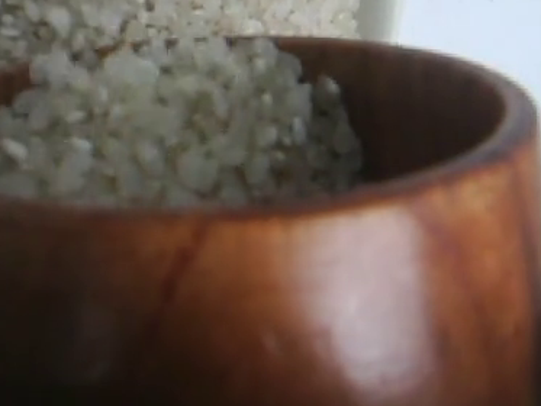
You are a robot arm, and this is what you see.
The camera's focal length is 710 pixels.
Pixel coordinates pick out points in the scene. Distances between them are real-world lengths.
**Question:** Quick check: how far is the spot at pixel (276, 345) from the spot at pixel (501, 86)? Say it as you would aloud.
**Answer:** Fifty-one millimetres

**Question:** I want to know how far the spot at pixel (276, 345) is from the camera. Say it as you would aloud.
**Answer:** Sixty-two millimetres

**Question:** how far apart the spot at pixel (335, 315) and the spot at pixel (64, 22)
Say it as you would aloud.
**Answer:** Ninety-four millimetres

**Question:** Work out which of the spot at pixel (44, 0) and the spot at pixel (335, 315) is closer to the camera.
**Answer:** The spot at pixel (335, 315)

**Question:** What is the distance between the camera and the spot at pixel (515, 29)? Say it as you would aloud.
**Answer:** Two hundred forty-one millimetres

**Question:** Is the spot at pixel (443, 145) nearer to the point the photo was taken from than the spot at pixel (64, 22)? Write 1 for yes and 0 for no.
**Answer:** 1

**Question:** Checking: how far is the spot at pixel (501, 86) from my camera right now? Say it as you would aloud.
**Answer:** Ninety-four millimetres

